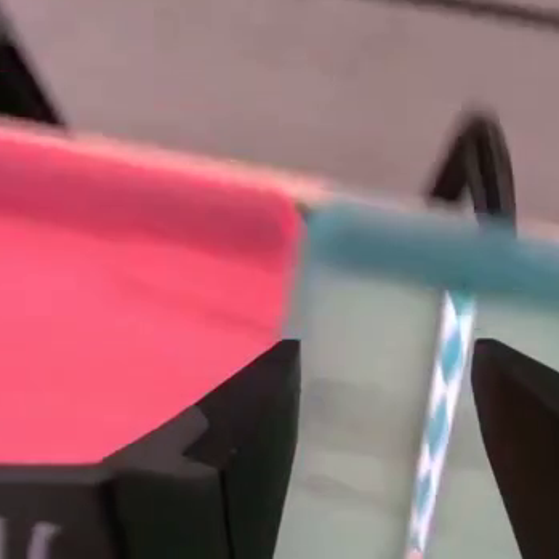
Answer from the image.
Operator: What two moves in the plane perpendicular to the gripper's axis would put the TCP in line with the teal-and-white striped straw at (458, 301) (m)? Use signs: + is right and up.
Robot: 0.052, -0.054
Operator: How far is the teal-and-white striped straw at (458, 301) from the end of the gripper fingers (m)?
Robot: 0.172
